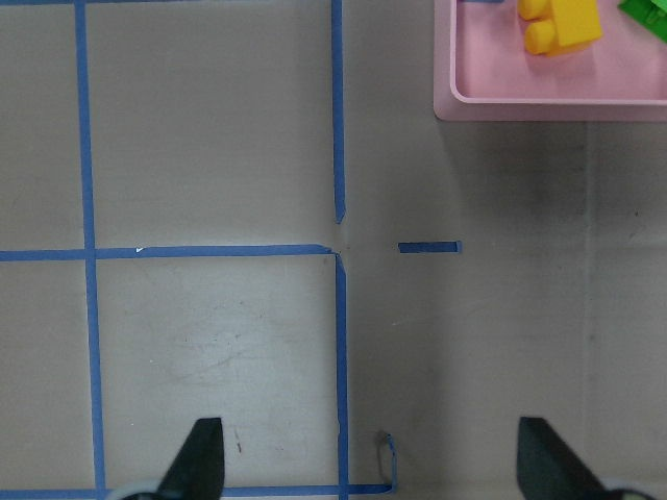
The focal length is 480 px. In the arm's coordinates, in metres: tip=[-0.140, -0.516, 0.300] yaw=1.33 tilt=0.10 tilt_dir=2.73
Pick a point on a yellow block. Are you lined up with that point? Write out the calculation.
Yellow block: at (566, 25)
Where the gripper would land: (346, 307)
Gap right in the picture ≈ 0.194 m
Gap up in the picture ≈ 0.246 m
Picture right, in the arm's axes = (cos(yaw), sin(yaw)) = (cos(1.33), sin(1.33)) = (0.238, 0.971)
Picture up, in the arm's axes = (-sin(yaw), cos(yaw)) = (-0.971, 0.238)
Move = gap right × picture right + gap up × picture up = 0.194 × (0.238, 0.971) + 0.246 × (-0.971, 0.238) = (-0.193, 0.247) m
Target = tip + move = (-0.140, -0.516) + (-0.193, 0.247) = (-0.333, -0.269) m
Distance to move = √((-0.193)² + 0.247²) = 0.313 m
Lined up (within 0.02 m)? 0.313 ≥ 0.02, so no
